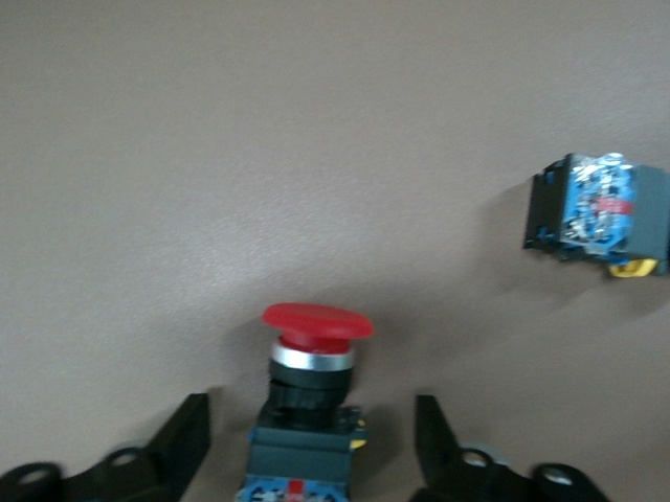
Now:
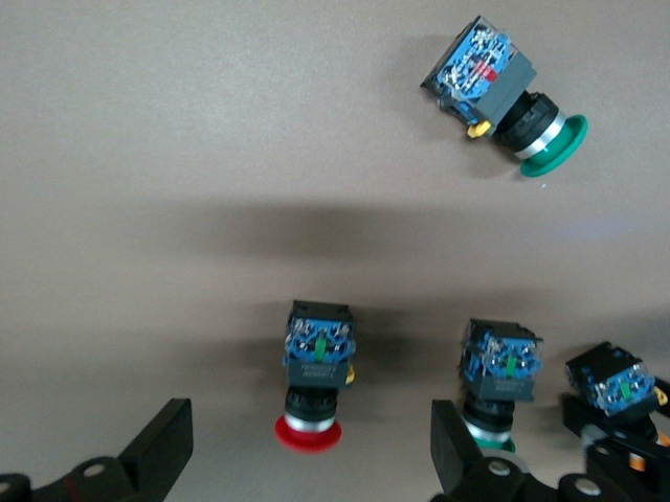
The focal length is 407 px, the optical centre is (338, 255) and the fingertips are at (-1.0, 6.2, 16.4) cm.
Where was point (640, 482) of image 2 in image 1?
out of view
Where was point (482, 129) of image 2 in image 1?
[644, 268]
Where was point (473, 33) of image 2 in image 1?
[574, 175]
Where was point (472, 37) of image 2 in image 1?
[574, 178]
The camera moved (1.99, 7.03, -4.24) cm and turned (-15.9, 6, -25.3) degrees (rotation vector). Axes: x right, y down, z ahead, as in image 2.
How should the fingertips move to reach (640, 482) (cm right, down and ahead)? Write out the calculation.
Same point in image 1: out of view, so can't triangulate
Estimated depth ≈ 20.9 cm
Right of the camera ≈ 15.6 cm
Down from the camera ≈ 11.8 cm
From the fingertips = (right, down, depth) - fingertips = (15.6, 11.8, 20.9) - (-1.0, 6.2, 16.4) = (16.6, 5.6, 4.5) cm
Between the fingers? no
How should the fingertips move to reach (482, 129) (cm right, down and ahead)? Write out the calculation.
Same point in image 1: (644, 268)
Lens distortion: small
Corrected for the turn = (644, 268) rotated by (15.9, -6, 25.3) degrees = (571, 272)
Shift in y = 272 - 129 = 143 px
Pixels from centre = 272 - 255 = 17 px
Depth = (focal length * move down - pixels from centre * move ahead) / shift = (407 * 7.03 - 17 * (-4.24)) / 143 = (2861.21 - (-72.08)) / 143 = 2933.29 / 143 = 20.5 cm
Right of the camera = (x - centre x) * depth / focal length = (482 - 338) * 20.5 / 407 = 7.3 cm
Down from the camera = (y - centre y) * depth / focal length = (129 - 255) * 20.5 / 407 = -6.3 cm
From the fingertips = (right, down, depth) - fingertips = (7.3, -6.3, 20.5) - (-1.0, 6.2, 16.4) = (8.3, -12.5, 4.1) cm
Between the fingers? no
